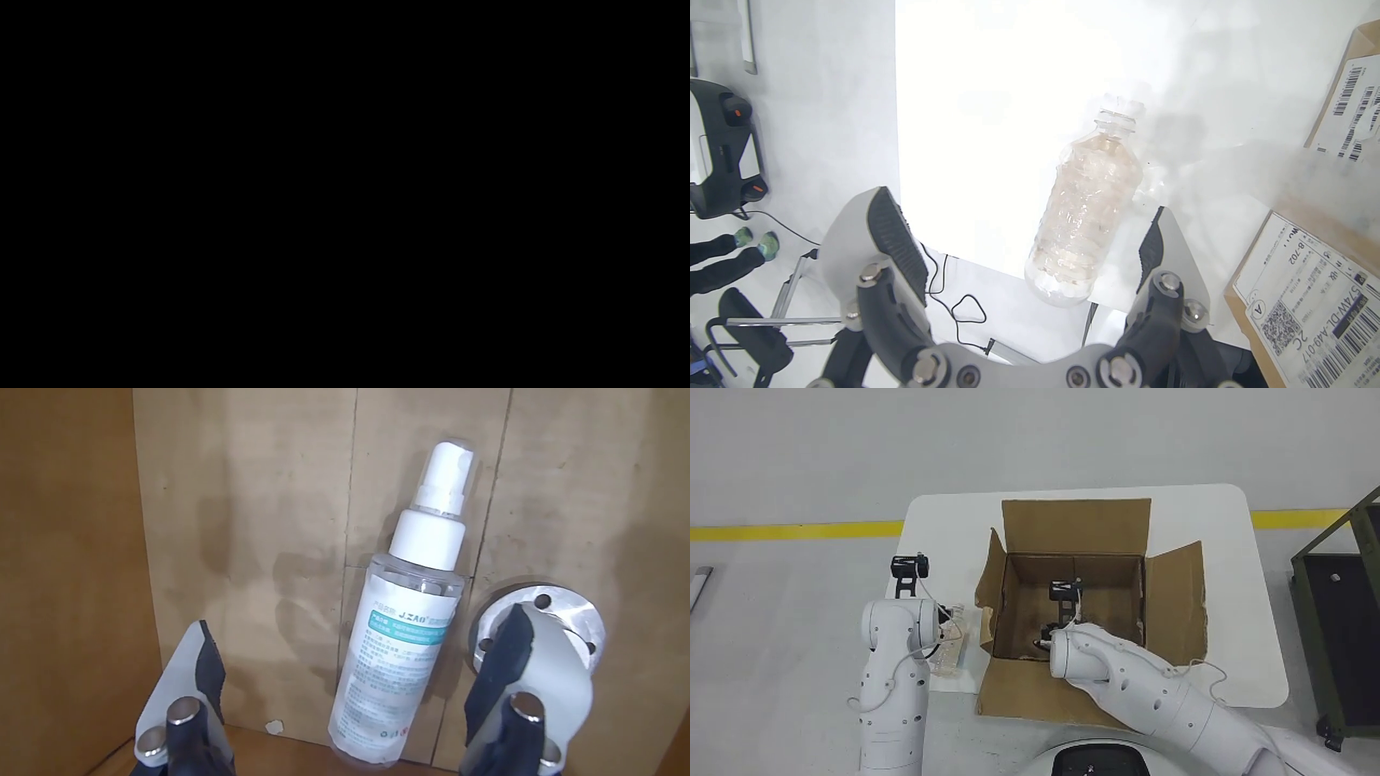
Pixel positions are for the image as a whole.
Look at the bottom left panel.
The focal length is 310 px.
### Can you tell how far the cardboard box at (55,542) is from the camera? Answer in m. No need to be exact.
0.12 m

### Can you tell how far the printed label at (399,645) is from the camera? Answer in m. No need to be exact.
0.12 m

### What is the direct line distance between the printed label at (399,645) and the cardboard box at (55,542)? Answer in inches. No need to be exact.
6 in

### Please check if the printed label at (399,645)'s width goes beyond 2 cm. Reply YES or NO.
YES

